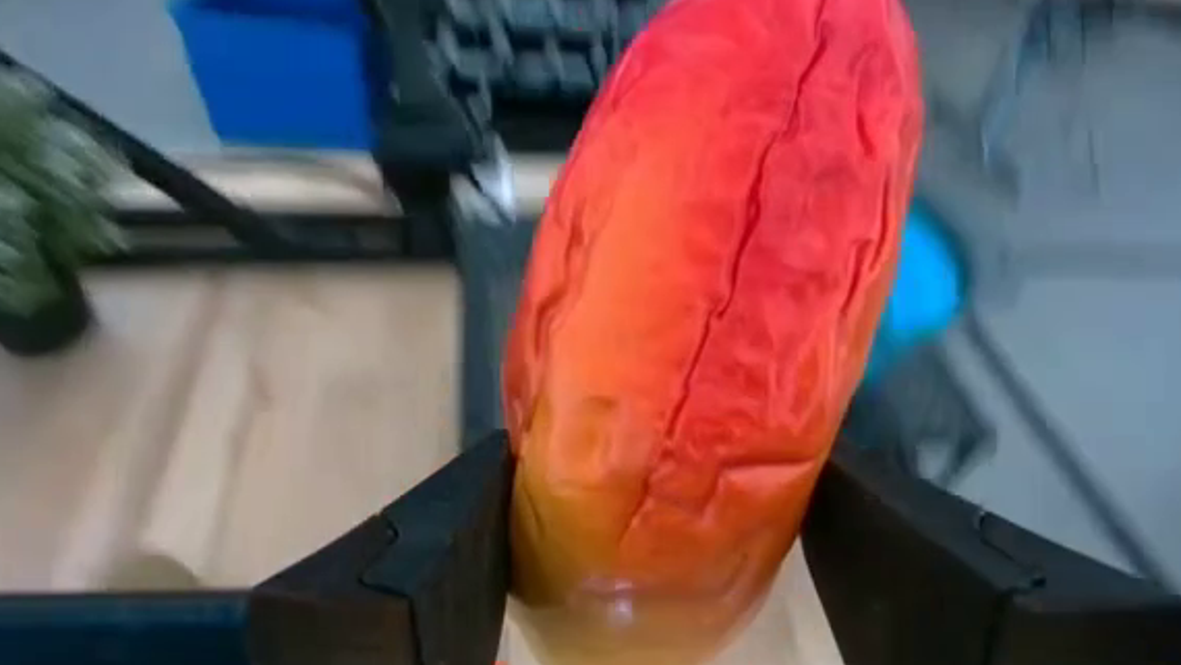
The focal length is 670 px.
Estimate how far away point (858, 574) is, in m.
0.08
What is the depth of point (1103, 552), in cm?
152.7
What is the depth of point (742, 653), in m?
0.43
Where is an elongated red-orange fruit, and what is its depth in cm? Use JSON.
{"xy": [713, 268], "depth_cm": 8.4}
